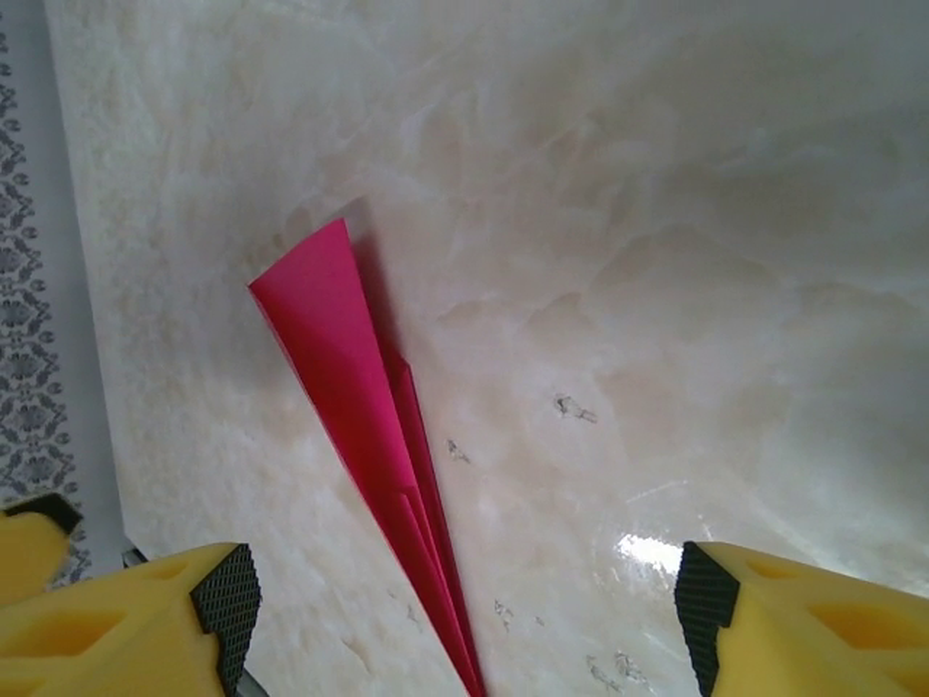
how far left-right is the paper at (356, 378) relative to the hand
Report lengths in cm. Return JSON. Use signs: + is right. Answer: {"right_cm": -4.1}
What's the approach-axis offset to the paper from the fingertips (cm)? Return JSON. Answer: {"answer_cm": 12.2}
